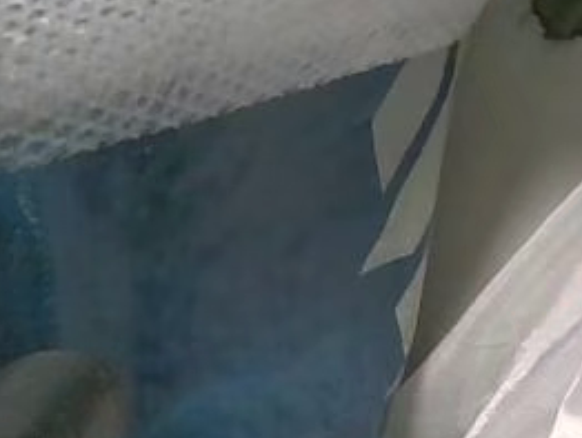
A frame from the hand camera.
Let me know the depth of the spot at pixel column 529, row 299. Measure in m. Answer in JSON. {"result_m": 0.516}
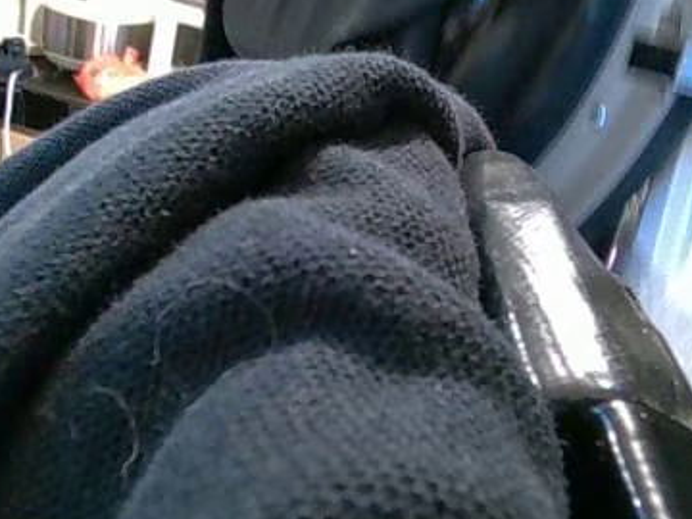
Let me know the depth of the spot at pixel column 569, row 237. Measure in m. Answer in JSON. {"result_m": 0.074}
